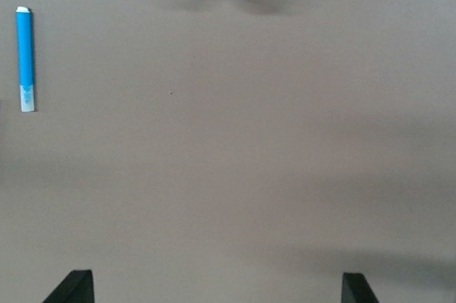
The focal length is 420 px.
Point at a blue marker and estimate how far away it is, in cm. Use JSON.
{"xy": [24, 19], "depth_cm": 51.7}
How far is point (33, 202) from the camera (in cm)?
59.2
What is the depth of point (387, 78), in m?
0.549
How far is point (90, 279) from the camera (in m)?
0.156
